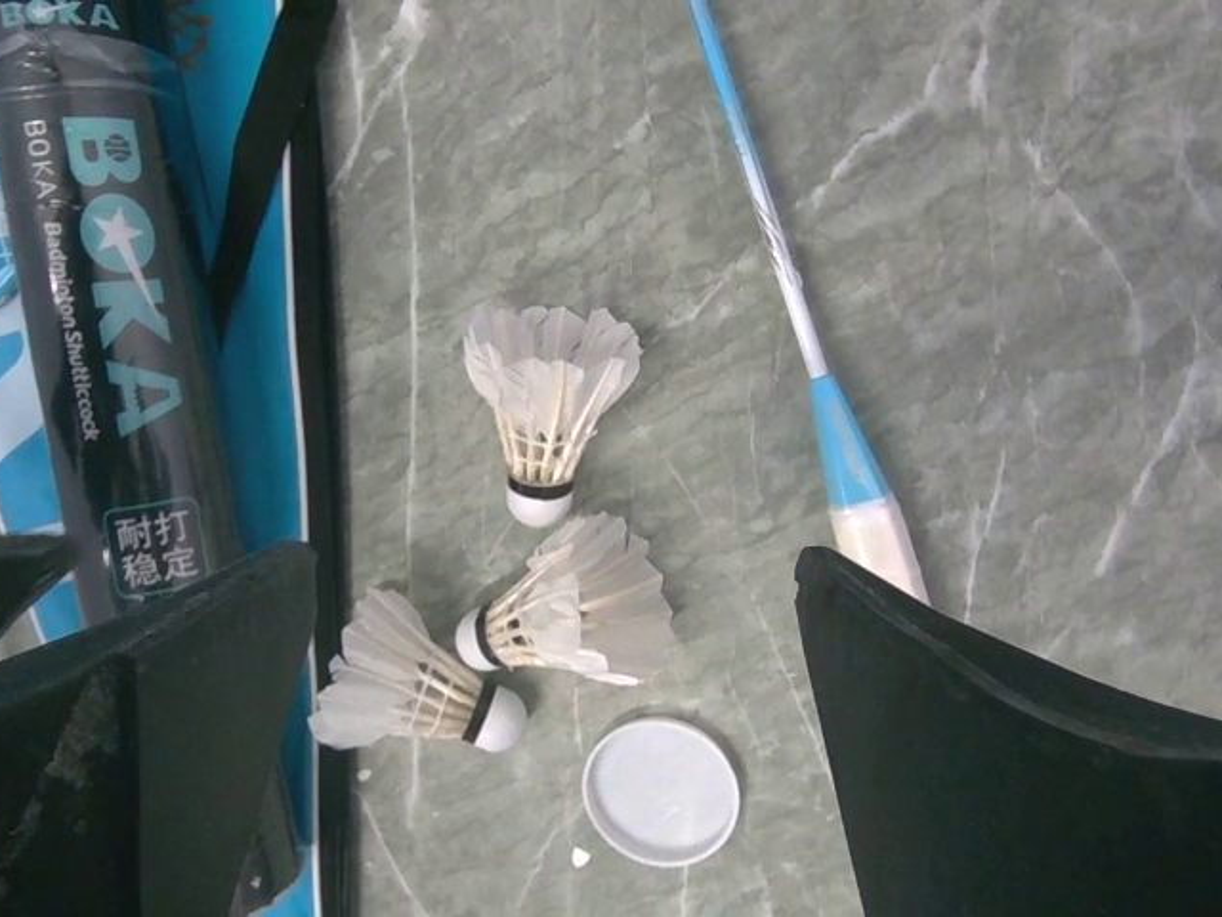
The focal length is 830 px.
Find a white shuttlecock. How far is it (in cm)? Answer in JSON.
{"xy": [552, 392], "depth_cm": 28.5}
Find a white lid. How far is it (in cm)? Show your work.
Pixel: (659, 774)
Opposite edges: (606, 736), (719, 849)
Size in pixels = sqrt((719 - 606)**2 + (849 - 736)**2) = 160 px
Actual size ~ 6.8 cm
Depth = focal length * actual size / size in pixels = 830 * 6.8 / 160 = 35.3 cm
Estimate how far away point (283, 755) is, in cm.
37.3
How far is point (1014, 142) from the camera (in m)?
0.29
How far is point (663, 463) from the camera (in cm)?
33.5
